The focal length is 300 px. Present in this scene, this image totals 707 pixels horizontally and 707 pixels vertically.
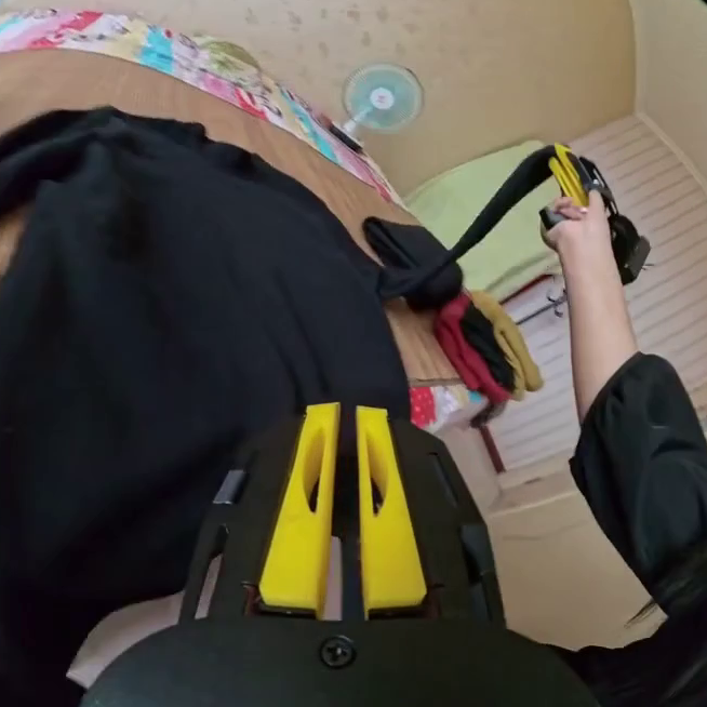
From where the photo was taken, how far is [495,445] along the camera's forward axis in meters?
2.296

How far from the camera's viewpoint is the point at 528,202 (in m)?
1.854

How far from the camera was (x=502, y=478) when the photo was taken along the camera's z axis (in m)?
2.195

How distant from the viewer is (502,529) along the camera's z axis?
1303mm

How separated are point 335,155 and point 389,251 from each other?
0.625 meters

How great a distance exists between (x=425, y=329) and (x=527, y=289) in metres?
1.905

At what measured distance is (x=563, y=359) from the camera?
204.9cm

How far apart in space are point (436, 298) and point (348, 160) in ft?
2.561

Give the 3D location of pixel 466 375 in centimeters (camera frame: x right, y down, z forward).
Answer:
(26.8, 4.6, 69.6)

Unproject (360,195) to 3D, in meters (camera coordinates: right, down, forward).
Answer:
(0.022, -0.503, 0.914)

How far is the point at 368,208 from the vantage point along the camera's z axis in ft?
2.924

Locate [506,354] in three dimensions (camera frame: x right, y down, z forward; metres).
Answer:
(0.355, -0.009, 0.665)

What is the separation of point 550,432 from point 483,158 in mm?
2200

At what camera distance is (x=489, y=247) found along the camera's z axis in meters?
1.955

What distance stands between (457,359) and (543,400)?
193.4cm

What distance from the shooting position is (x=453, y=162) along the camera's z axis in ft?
6.722

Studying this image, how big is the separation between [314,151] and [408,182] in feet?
5.004

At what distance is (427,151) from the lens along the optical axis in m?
1.901
